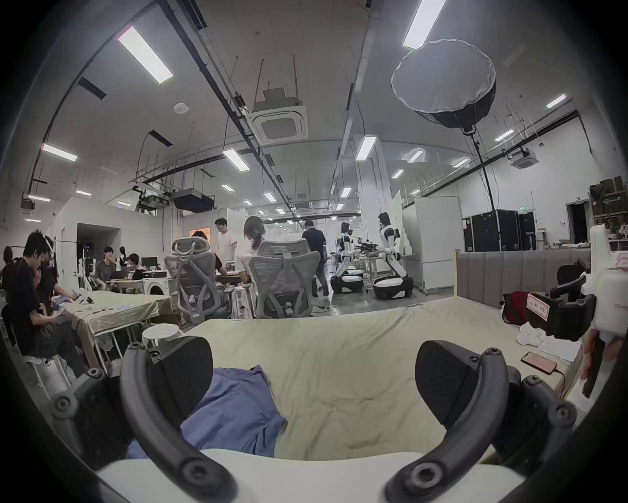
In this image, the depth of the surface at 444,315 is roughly 92 centimetres.
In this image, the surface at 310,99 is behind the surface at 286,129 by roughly 101 centimetres.
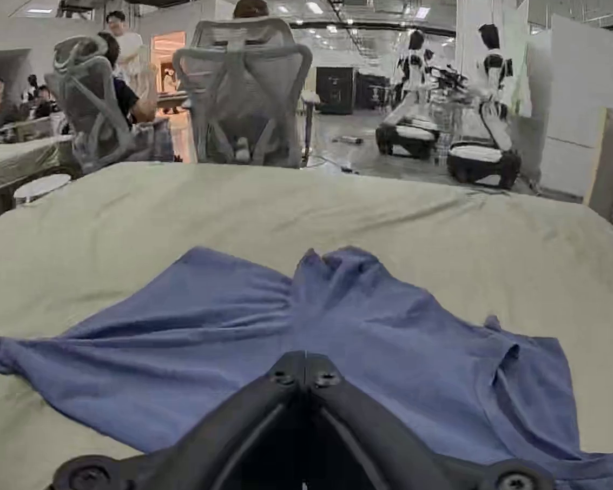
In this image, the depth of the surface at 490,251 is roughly 56 centimetres.
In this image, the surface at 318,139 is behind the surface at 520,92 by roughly 181 centimetres.
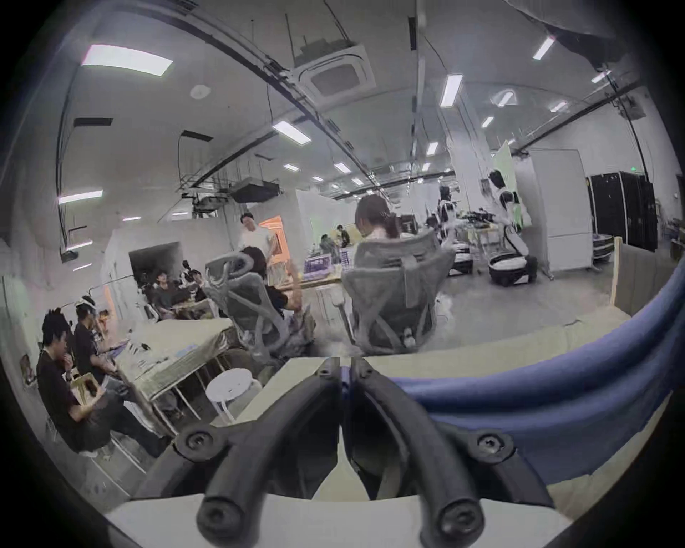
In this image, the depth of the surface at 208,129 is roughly 403 centimetres.
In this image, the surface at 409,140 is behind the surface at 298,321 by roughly 536 centimetres.
